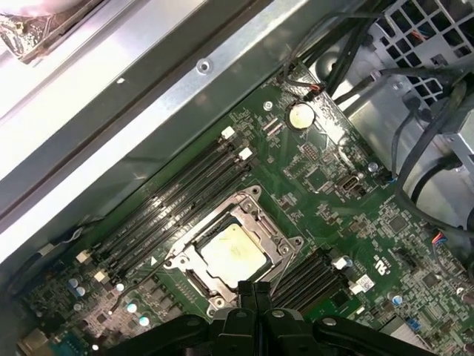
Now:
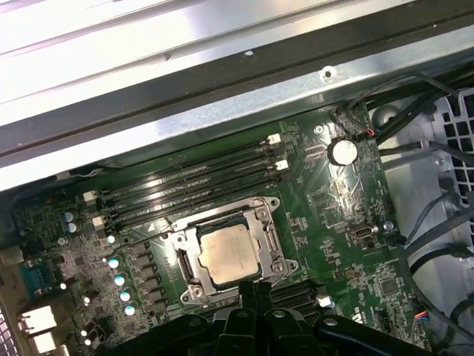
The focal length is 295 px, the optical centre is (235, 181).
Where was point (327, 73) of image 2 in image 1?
[203, 65]
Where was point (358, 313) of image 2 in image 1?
[378, 260]
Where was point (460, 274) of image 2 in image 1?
[462, 183]
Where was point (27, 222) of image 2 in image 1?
[40, 302]
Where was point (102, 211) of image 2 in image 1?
[102, 265]
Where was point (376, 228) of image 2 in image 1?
[361, 175]
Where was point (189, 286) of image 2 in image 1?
[210, 300]
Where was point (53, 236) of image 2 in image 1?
[68, 305]
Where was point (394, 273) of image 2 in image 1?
[397, 209]
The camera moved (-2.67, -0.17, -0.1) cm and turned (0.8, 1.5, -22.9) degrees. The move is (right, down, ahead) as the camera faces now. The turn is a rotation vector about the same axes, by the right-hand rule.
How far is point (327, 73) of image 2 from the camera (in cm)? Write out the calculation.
In image 1: (203, 65)
Lens distortion: small
Corrected for the turn = (203, 65) rotated by (-0.8, -1.5, 22.9) degrees = (242, 65)
Shift in x = 242 - 327 = -85 px
Pixels from centre = 242 - 235 = 7 px
Depth = (focal length * move right - pixels from centre * move ahead) / shift = (295 * (-2.67) - 7 * (-0.1)) / (-85) = (-787.65 - (-0.7)) / (-85) = -786.95 / (-85) = 9.3 cm
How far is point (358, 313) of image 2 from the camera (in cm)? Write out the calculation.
In image 1: (378, 260)
Lens distortion: small
Corrected for the turn = (378, 260) rotated by (-0.8, -1.5, 22.9) degrees = (327, 311)
Shift in x = 327 - 358 = -31 px
Pixels from centre = 327 - 235 = 92 px
Depth = (focal length * move right - pixels from centre * move ahead) / shift = (295 * (-2.67) - 92 * (-0.1)) / (-31) = (-787.65 - (-9.2)) / (-31) = -778.45 / (-31) = 25.1 cm
